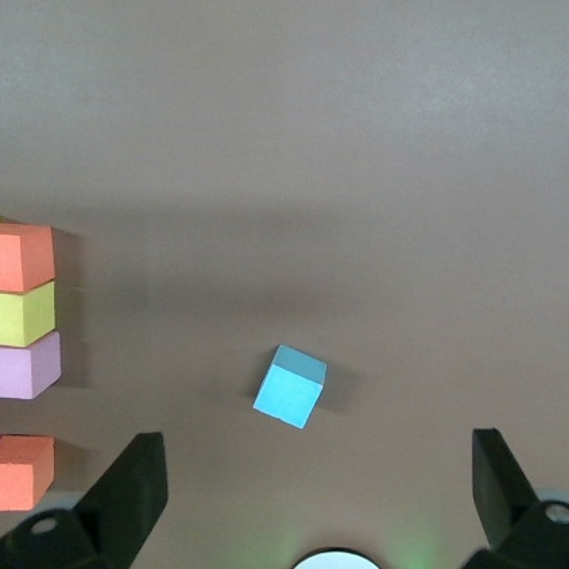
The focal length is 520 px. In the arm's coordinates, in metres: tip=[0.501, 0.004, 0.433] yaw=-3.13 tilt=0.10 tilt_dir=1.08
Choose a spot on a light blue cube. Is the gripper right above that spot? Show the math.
Light blue cube: pixel (293, 383)
Going straight down, the gripper lands at: (359, 223)
Offset right in the image ≈ -0.072 m
Offset up in the image ≈ -0.169 m
Image right, in the arm's axes = (cos(yaw), sin(yaw)) = (cos(-3.13), sin(-3.13)) = (-1.000, -0.012)
Image up, in the arm's axes = (-sin(yaw), cos(yaw)) = (0.012, -1.000)
Move = offset right · image right + offset up · image up = -0.072 · (-1.000, -0.012) + (-0.169) · (0.012, -1.000) = (0.070, 0.170) m
New position = tip + move = (0.501, 0.004) + (0.070, 0.170) = (0.571, 0.174) m
Distance to move = √(0.070² + 0.170²) = 0.184 m
Lined up (within 0.02 m)? 0.184 ≥ 0.02, so no
